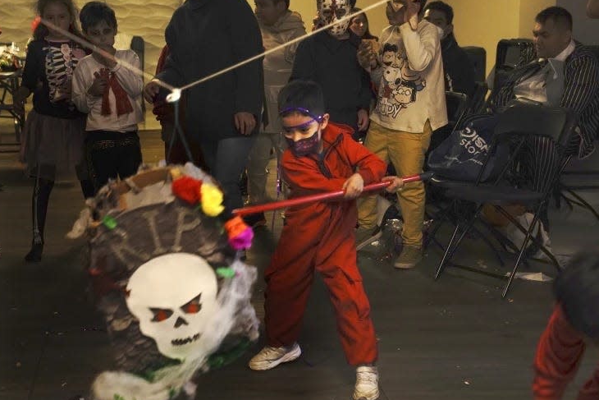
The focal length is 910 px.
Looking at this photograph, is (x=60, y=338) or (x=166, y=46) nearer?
(x=60, y=338)

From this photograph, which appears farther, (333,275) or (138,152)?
(138,152)

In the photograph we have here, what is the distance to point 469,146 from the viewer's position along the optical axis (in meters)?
4.78

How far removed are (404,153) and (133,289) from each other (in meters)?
2.57

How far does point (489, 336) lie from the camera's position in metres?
3.76

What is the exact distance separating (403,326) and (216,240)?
1.72m

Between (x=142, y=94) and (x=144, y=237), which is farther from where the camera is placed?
(x=142, y=94)

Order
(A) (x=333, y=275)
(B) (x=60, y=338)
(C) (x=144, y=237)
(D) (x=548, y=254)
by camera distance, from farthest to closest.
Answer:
(D) (x=548, y=254), (B) (x=60, y=338), (A) (x=333, y=275), (C) (x=144, y=237)

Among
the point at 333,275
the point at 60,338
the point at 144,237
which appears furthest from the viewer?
the point at 60,338

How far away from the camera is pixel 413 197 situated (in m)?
4.67

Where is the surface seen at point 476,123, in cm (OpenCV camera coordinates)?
(95, -41, 484)

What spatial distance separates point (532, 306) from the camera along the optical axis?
4.13 metres

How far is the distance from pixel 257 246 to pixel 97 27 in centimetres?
154

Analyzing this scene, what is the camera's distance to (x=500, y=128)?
473 cm

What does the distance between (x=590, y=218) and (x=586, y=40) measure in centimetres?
145

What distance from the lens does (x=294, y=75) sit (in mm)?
4703

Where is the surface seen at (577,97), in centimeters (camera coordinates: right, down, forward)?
(149, -55, 487)

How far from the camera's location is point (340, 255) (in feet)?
10.5

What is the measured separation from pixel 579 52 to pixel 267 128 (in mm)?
1851

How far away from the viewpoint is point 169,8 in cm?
1064

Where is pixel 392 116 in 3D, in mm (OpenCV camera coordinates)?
(476, -428, 4634)

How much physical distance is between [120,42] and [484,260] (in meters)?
5.99

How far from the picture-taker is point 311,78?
184 inches
